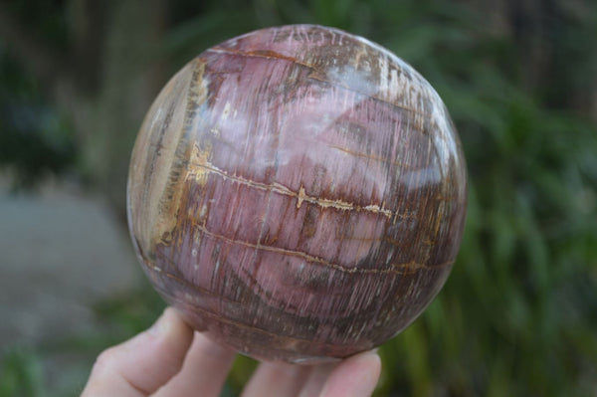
The 3D distance between the surface at (278, 95) and the petrified wood sphere located at (298, 193) comes to 0.03 m.
From the lens, the petrified wood sphere located at (298, 193) is about 0.27 m away.
Along the camera's viewing axis, the surface at (278, 95) is 0.28 m out.
Looking through the camera, the surface at (299, 305) is about 0.28 m away.
From where the picture was taken, the surface at (296, 41) is about 0.30 m away.
The surface at (390, 290) lies at roughly 0.29 m from the camera.
